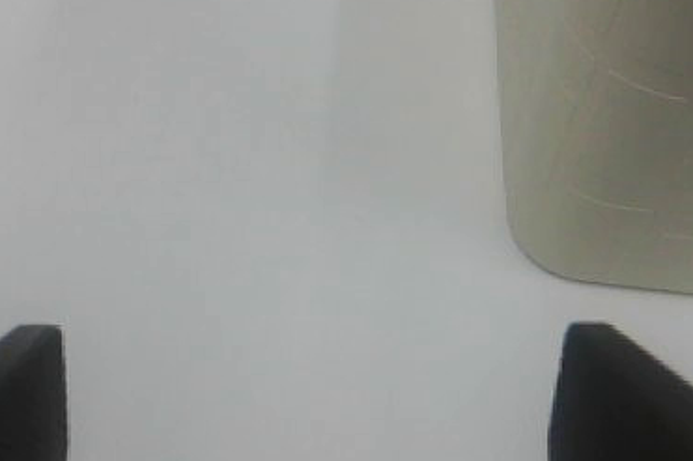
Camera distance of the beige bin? The camera is 12.7 in from the beige bin.
